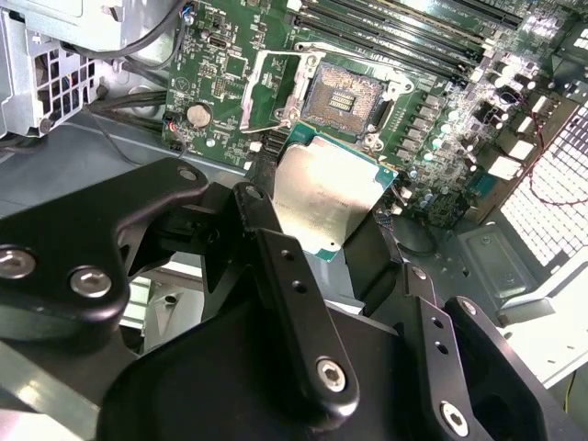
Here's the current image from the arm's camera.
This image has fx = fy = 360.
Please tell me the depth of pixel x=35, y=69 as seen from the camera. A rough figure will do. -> ~9 inches
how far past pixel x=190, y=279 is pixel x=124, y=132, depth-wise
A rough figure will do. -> ~4 inches
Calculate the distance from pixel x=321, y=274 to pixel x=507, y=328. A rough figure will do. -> ~5 inches
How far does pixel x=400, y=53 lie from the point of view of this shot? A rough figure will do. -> ~11 inches
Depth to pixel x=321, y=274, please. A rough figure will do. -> ~11 inches
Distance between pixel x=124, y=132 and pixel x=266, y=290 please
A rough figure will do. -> ~12 inches
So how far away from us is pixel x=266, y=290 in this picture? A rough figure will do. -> ~3 inches
